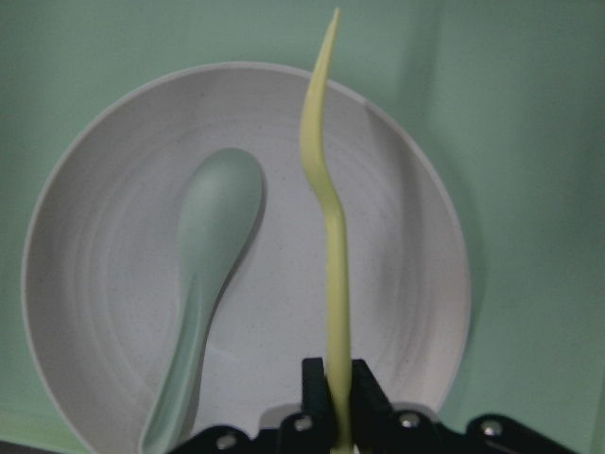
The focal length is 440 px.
Query: What's the camera depth reading for pixel (351, 173)?
Options: 10.3cm | 19.8cm | 2.8cm | 5.4cm
Result: 19.8cm
Query: Please identify which of pixel (168, 369) and pixel (218, 68) is nearest the camera.
Options: pixel (218, 68) | pixel (168, 369)
Result: pixel (218, 68)
Query: what depth is pixel (105, 256) at
Options: 21.4cm | 58.0cm | 35.2cm
Result: 21.4cm
Query: Checking: how far is pixel (110, 288) from my camera right now?
Options: 4.3cm | 12.6cm | 21.6cm | 7.4cm
Result: 21.6cm
Query: Pixel (48, 358) closer than 8cm to the lens?
Options: No | Yes
Result: No
